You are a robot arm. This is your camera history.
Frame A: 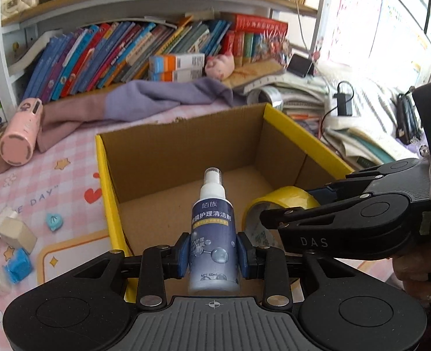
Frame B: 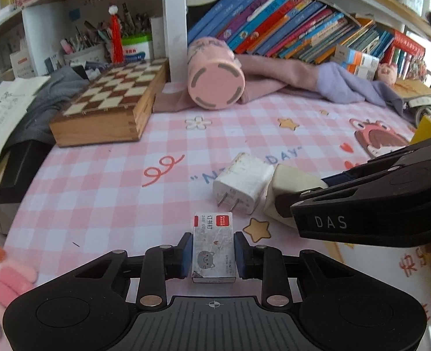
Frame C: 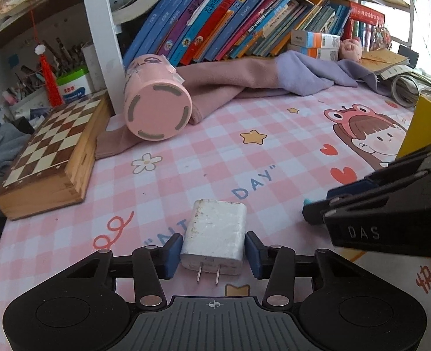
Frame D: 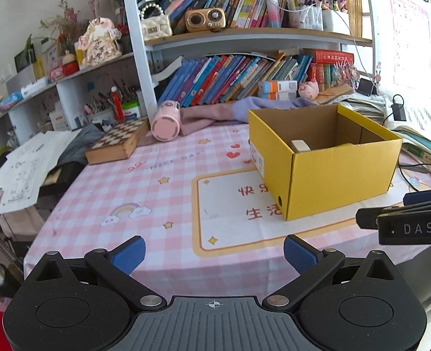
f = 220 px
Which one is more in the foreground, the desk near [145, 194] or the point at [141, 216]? The point at [141, 216].
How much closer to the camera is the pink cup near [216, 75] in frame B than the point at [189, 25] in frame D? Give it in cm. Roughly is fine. 32 cm.
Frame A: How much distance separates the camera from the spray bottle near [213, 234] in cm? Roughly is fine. 13 cm.
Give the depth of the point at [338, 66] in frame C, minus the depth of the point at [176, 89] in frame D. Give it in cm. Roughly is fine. -36 cm.
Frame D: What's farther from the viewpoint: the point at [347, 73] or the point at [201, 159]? The point at [347, 73].
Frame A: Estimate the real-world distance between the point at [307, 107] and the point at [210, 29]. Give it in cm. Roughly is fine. 37 cm.
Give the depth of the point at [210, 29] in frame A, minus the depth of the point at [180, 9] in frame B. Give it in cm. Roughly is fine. 23 cm.
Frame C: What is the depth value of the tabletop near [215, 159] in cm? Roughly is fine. 25 cm.
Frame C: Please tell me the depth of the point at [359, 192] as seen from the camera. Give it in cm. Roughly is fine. 14 cm.
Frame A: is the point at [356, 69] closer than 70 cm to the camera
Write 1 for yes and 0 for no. 0
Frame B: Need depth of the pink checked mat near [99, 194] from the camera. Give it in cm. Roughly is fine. 22 cm.
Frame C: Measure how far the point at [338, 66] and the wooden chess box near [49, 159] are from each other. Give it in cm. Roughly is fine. 62 cm.
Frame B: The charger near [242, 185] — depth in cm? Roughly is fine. 19 cm.
